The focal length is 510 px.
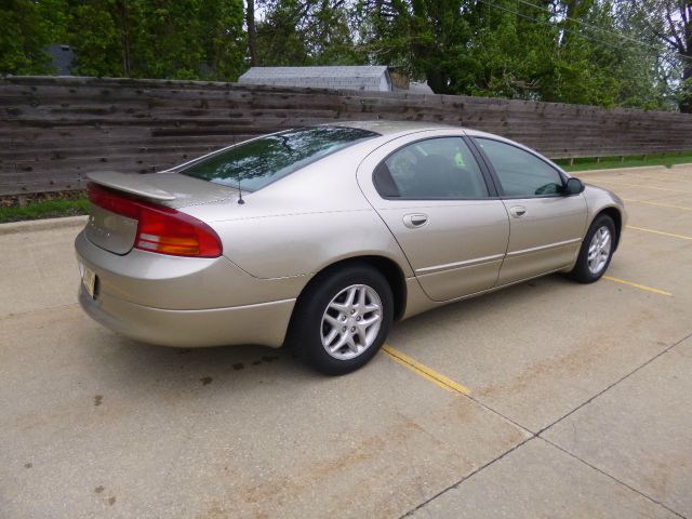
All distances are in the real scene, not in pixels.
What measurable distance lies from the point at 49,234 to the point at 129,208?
13.1 ft

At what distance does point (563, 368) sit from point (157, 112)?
6.42m

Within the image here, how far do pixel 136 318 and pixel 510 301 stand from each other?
123 inches

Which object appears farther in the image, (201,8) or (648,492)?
(201,8)

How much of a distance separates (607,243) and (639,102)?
79.7 ft

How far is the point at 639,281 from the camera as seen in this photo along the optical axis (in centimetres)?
513

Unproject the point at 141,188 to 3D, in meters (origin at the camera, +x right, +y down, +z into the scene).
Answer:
(-1.05, -0.36, 2.64)

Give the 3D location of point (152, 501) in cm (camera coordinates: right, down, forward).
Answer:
(-79, 99, 210)

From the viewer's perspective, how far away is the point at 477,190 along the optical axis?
3.70 m

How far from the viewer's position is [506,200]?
383 centimetres

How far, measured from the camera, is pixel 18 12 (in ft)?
24.5

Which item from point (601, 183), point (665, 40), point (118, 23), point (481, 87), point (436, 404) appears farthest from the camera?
point (665, 40)

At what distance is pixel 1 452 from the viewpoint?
2.35 meters

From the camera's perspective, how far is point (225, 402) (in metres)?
2.80

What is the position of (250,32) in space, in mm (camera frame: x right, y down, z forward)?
(-4261, -10087, 22859)

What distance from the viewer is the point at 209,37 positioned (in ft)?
38.2

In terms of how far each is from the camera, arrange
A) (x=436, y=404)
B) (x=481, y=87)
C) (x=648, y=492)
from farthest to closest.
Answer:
(x=481, y=87), (x=436, y=404), (x=648, y=492)

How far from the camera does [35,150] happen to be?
6527 mm

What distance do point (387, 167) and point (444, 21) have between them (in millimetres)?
16618

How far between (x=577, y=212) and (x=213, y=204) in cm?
324

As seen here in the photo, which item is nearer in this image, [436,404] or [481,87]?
[436,404]

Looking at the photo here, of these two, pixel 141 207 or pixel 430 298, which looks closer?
pixel 141 207

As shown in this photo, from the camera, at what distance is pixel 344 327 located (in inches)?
118
